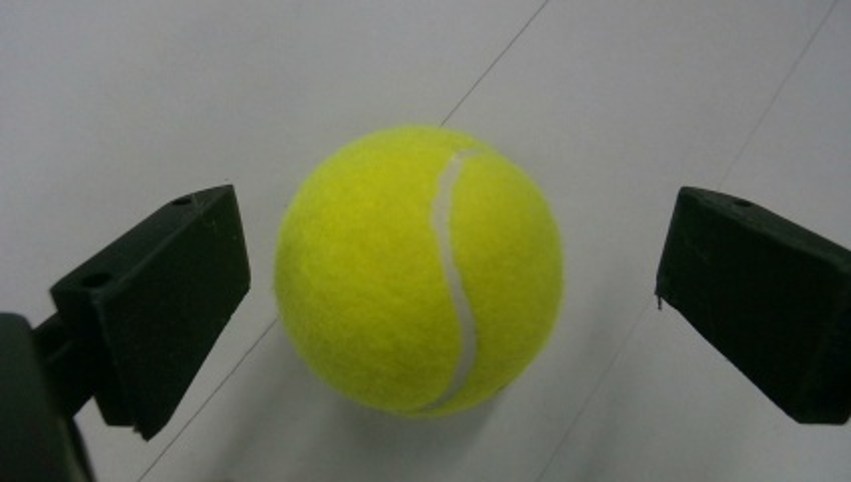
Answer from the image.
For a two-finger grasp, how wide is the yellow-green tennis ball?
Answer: 58 mm
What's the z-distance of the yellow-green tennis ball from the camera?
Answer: 73 mm
